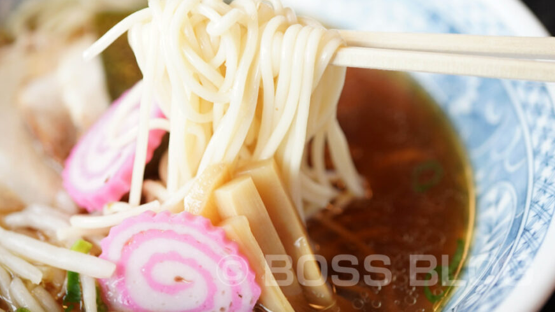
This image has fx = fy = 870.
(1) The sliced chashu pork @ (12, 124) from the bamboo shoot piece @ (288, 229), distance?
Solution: Roughly 11.1 centimeters in a straight line.
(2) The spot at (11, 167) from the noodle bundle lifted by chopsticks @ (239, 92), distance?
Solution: Roughly 9.5 centimeters in a straight line.
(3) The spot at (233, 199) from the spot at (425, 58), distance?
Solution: Roughly 6.3 centimeters in a straight line.
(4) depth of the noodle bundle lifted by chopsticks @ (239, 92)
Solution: The camera is 24.0 centimeters from the noodle bundle lifted by chopsticks @ (239, 92).
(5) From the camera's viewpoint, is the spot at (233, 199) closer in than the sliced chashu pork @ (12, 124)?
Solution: yes
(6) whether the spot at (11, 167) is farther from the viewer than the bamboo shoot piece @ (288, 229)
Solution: yes
